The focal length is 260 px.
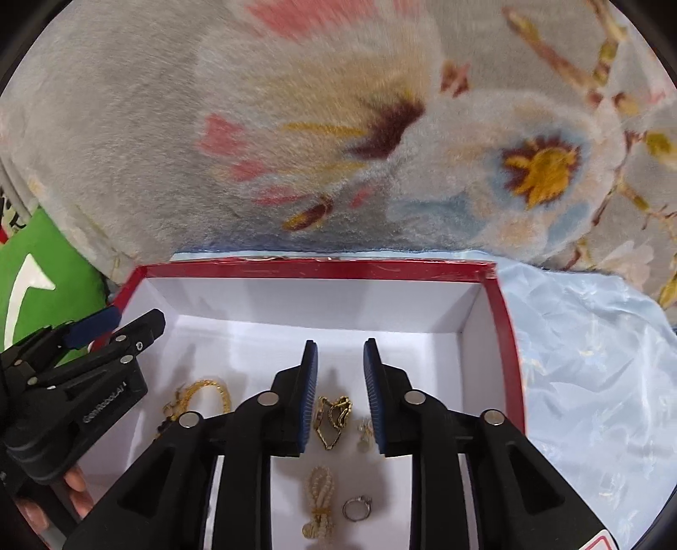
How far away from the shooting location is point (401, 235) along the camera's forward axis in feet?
0.76

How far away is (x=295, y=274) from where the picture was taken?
189mm

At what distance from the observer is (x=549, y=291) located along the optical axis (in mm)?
190

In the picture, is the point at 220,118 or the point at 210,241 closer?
the point at 220,118

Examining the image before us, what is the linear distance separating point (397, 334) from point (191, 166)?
0.761ft

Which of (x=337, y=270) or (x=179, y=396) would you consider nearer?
(x=337, y=270)

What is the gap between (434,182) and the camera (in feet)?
0.58

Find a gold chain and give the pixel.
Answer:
[332, 419]

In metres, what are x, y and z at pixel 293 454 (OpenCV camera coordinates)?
(-0.014, 0.050, 0.065)

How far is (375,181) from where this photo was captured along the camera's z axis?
7.13 inches

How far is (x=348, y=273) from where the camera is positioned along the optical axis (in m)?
0.18

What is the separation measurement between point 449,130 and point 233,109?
0.14 m

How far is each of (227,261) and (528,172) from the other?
0.24 m

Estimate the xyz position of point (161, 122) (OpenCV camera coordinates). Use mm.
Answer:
(-138, -125, 137)

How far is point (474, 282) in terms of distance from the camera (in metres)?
0.16

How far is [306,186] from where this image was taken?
19.1 centimetres

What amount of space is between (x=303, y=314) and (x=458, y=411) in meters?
0.16

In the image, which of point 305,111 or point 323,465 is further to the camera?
point 323,465
